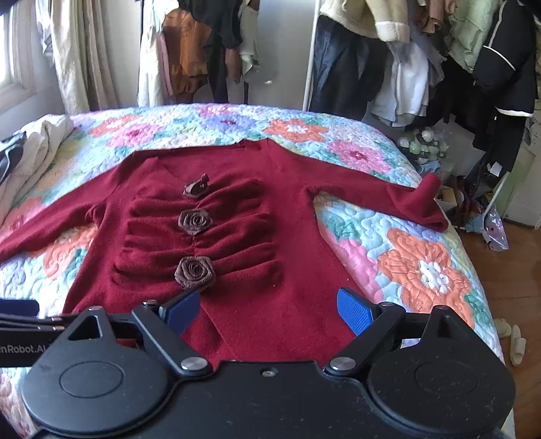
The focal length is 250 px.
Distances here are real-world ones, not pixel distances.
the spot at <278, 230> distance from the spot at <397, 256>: 17.4 cm
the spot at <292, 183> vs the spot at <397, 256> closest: the spot at <397, 256>
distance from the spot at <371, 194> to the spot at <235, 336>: 31.6 cm
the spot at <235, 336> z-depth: 23.3 cm
